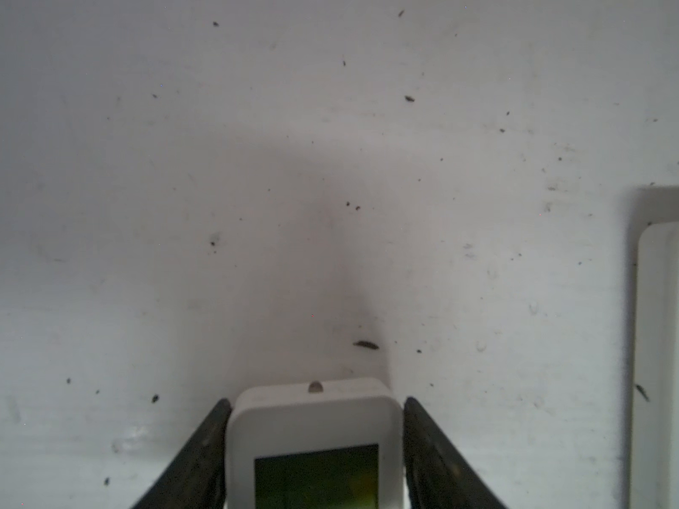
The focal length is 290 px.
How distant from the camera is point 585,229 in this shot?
0.375 feet

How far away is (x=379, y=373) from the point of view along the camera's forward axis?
0.346ft

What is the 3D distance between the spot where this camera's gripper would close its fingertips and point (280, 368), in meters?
0.02

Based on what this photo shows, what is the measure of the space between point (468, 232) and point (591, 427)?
0.280ft

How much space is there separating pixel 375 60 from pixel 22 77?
0.11m

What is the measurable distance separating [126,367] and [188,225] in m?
0.05

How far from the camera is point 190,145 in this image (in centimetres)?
9.0

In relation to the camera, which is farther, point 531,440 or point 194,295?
point 531,440

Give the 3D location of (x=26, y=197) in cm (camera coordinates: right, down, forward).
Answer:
(-10.0, -1.7, 8.2)

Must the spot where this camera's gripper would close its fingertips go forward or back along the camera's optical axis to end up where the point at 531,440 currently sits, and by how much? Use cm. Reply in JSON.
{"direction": "forward", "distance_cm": 2.0}

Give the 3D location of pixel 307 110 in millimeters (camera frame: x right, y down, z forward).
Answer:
(-11, -46, 96)

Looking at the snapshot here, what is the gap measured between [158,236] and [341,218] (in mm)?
61

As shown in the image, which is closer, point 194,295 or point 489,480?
point 194,295

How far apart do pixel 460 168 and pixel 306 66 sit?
0.06m

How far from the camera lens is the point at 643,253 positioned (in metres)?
0.11

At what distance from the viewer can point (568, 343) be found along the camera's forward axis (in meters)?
0.12

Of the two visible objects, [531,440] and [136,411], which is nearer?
[136,411]

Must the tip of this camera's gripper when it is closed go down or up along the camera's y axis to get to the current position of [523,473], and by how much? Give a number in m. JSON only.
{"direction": "down", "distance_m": 0.028}

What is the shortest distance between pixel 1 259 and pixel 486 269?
6.41 inches

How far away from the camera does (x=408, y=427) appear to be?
87 mm

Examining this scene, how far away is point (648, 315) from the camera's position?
4.36 inches

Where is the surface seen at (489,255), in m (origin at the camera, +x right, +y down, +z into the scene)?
(0.054, 0.000, 0.109)

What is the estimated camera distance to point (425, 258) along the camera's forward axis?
0.11 meters

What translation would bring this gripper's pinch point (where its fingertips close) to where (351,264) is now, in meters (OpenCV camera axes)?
(0.013, -0.046, 0.007)

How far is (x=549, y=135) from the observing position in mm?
110
